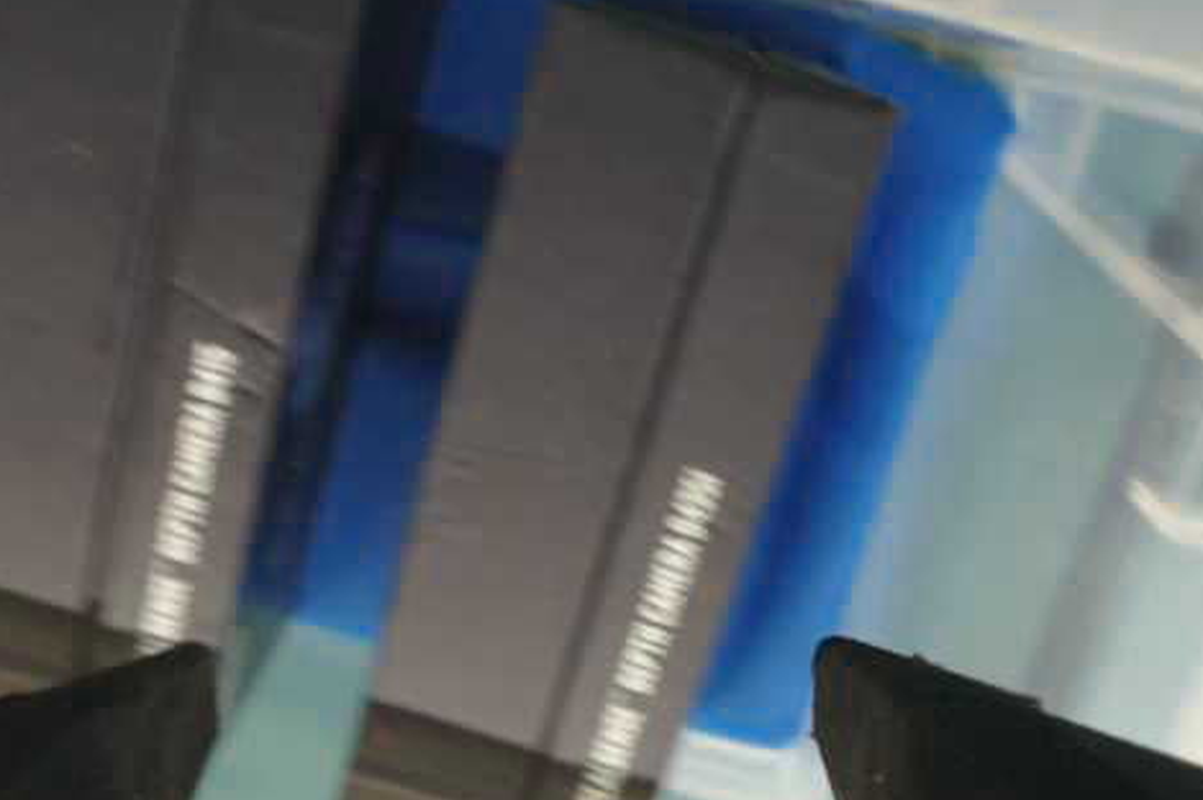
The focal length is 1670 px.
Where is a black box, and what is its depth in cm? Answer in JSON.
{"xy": [691, 180], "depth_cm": 23.6}
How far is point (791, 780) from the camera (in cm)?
37.6
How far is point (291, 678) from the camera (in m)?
0.354
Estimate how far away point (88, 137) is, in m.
0.244
